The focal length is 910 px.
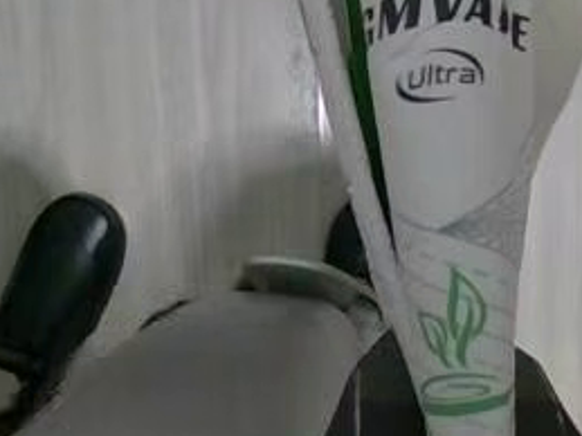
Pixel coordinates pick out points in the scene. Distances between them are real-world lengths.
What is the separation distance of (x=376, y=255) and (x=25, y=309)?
24.27 inches

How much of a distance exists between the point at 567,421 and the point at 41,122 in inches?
24.68

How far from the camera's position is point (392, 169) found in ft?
0.234

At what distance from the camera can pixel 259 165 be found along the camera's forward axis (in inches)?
26.02

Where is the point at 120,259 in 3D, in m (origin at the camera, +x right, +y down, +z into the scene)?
(-0.126, 0.031, 0.683)

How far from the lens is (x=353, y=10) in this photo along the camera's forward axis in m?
0.080

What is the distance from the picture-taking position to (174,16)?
0.641m

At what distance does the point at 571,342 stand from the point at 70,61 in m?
0.421

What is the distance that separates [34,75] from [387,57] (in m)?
0.618

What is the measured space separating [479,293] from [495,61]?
19mm

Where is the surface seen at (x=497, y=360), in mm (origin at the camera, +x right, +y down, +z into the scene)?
(16, 11, 69)

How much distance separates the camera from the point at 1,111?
2.188 feet

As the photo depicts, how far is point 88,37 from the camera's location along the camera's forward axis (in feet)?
2.125

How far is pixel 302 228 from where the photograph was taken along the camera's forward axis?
66.3 centimetres

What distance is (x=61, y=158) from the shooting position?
2.201 ft

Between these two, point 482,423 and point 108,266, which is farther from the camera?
point 108,266

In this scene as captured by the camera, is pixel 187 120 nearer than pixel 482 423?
No

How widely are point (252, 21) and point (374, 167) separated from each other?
578mm

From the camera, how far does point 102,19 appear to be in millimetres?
645

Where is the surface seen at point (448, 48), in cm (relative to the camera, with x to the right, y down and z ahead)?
(1.3, -1.4, 7.2)
